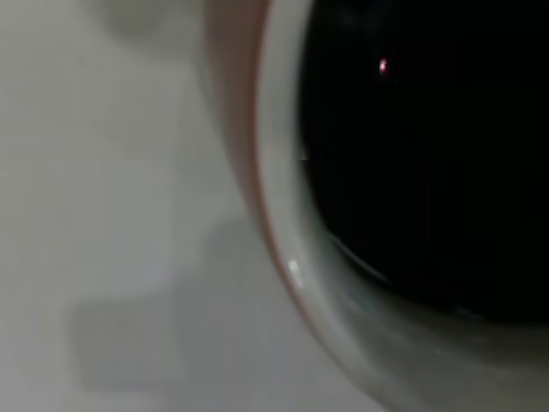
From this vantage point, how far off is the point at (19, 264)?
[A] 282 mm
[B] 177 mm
[B] 177 mm
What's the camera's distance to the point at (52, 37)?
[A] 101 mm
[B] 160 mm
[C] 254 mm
[B] 160 mm
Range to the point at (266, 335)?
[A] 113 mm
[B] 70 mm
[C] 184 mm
[C] 184 mm
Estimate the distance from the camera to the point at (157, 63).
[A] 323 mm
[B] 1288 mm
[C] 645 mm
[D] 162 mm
[D] 162 mm
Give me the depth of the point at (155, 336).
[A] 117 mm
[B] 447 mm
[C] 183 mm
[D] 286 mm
[C] 183 mm
